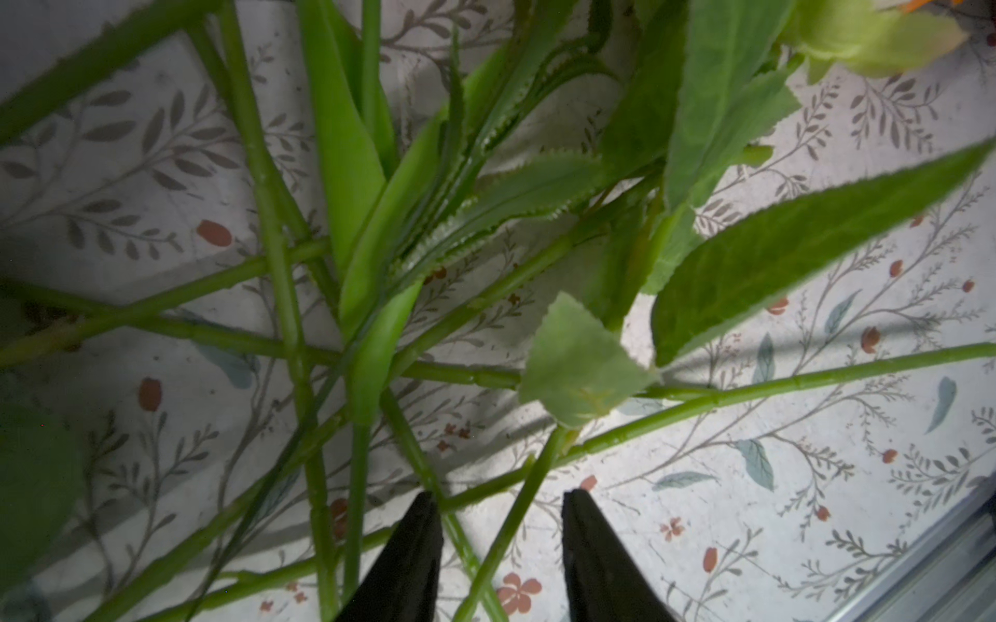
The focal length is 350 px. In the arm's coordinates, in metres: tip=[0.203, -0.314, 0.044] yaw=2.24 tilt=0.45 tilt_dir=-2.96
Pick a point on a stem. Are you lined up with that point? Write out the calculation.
Stem: pixel (482, 586)
Where the gripper would land: (479, 455)
Gap right in the picture ≈ 0.002 m
Gap up in the picture ≈ -0.047 m
Picture right, in the arm's axes = (cos(yaw), sin(yaw)) = (cos(2.24), sin(2.24)) = (-0.620, 0.784)
Picture up, in the arm's axes = (-sin(yaw), cos(yaw)) = (-0.784, -0.620)
Move = gap right · picture right + gap up · picture up = 0.002 · (-0.620, 0.784) + (-0.047) · (-0.784, -0.620) = (0.036, 0.031) m
Target = tip + move = (0.203, -0.314) + (0.036, 0.031) = (0.239, -0.283) m
Distance to move = √(0.036² + 0.031²) = 0.048 m
Lined up (within 0.02 m)? 0.048 ≥ 0.02, so no
